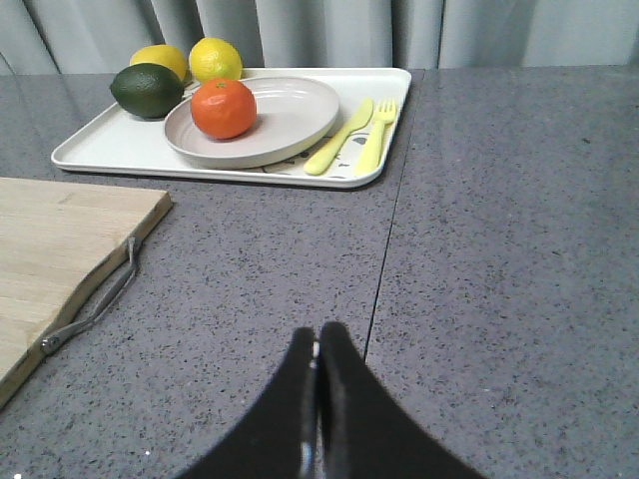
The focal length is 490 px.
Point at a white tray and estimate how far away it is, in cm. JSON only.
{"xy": [111, 146], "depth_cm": 58.1}
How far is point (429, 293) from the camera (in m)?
0.350
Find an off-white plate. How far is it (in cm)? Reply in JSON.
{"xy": [291, 115], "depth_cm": 58.6}
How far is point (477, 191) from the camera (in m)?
0.440
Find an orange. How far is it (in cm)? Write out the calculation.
Location: (223, 109)
Opposite edges: (192, 111), (255, 105)
Size in the image = sqrt((255 - 192)^2 + (111 - 105)^2) = 63 px
Physical size: about 6.9 cm
Distance from the camera = focal length * physical size / size in the image = 490 * 6.9 / 63 = 53.7 cm
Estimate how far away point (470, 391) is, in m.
0.287
